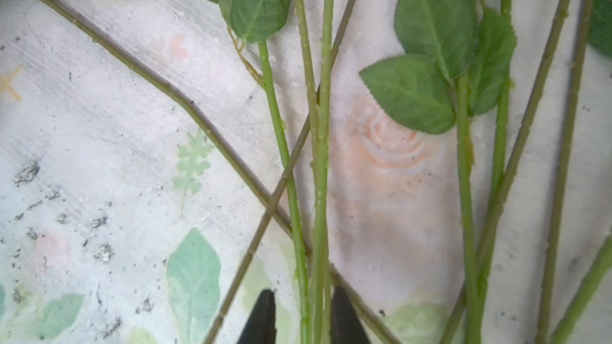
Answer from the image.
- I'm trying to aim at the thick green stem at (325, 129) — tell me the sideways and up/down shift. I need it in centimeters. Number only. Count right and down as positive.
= 1.1, -1.8
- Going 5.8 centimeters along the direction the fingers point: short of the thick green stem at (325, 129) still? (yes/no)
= yes
